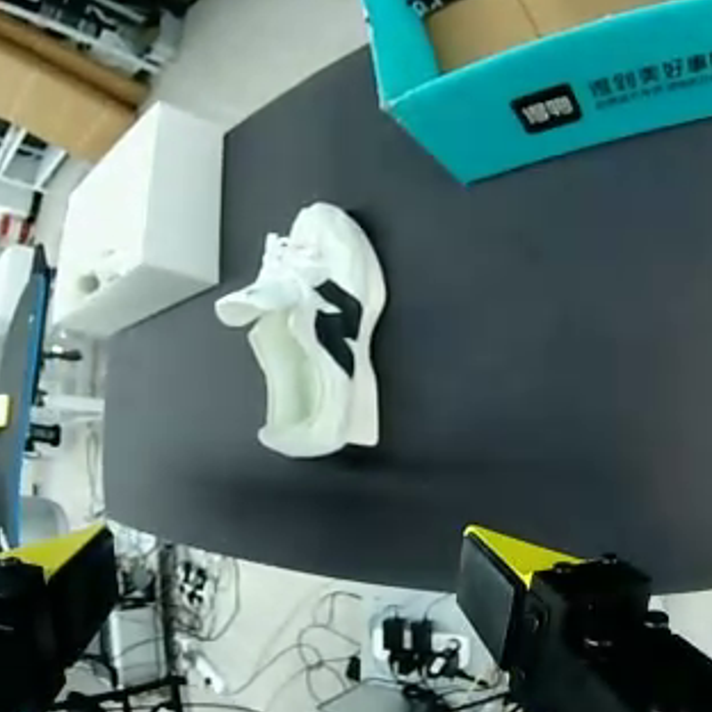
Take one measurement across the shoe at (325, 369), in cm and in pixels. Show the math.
True size ≈ 23.9 cm
Opposite edges: (280, 236), (351, 446)
Size in the image = √((351 − 280)² + (446 − 236)²) = 222 px
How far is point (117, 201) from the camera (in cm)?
88.1
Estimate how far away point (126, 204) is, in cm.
87.0
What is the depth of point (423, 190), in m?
0.501
